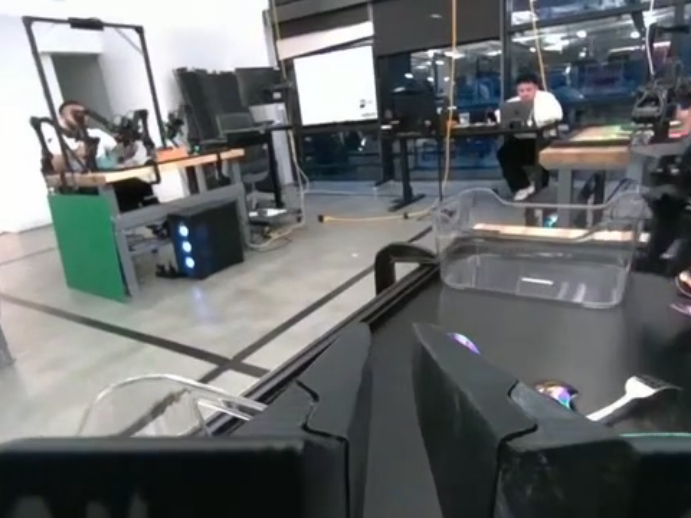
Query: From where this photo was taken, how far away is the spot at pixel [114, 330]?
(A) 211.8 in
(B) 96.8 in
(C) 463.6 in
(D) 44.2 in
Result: B
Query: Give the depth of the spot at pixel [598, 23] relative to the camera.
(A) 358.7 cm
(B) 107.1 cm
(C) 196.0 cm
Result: A
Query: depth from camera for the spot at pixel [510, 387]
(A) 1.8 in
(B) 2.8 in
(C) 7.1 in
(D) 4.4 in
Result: B
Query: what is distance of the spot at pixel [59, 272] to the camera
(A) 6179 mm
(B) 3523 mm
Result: B
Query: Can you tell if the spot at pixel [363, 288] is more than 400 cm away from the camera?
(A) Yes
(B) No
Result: B
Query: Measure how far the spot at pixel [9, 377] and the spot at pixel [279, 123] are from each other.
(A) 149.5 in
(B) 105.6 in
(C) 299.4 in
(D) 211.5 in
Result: B
